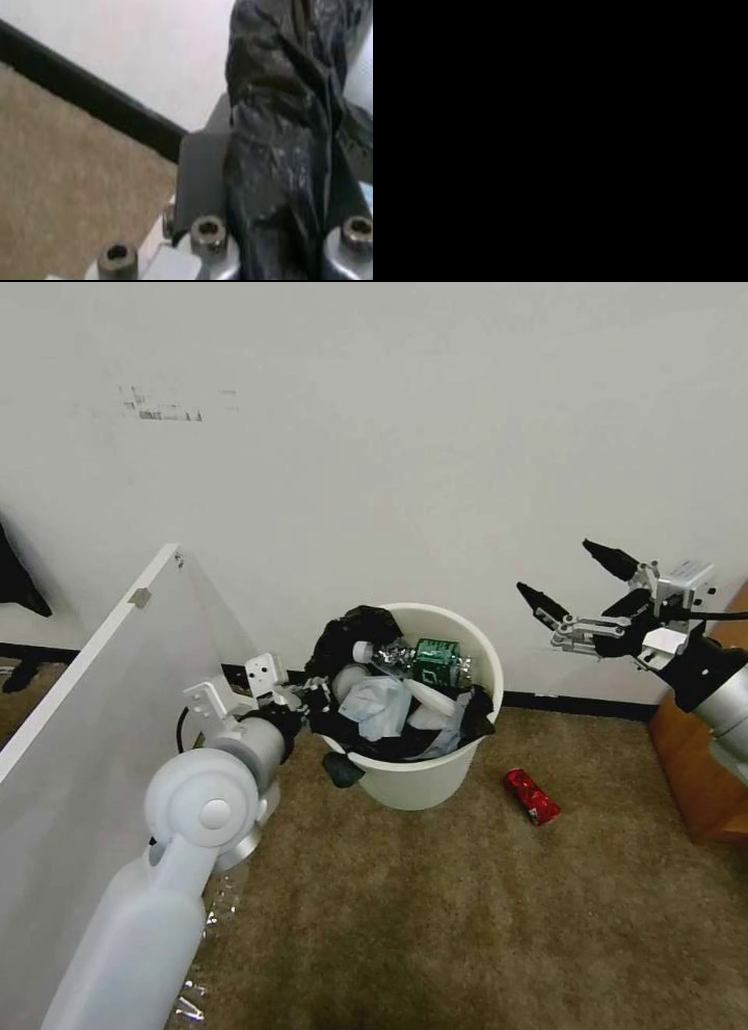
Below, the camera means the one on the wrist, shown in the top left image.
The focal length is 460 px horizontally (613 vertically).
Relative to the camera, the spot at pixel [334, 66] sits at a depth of 10.4 centimeters.
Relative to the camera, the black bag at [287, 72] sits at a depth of 9.9 centimeters.
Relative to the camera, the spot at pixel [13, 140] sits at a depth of 57.9 centimeters.
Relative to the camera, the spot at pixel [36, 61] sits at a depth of 60.4 centimeters.
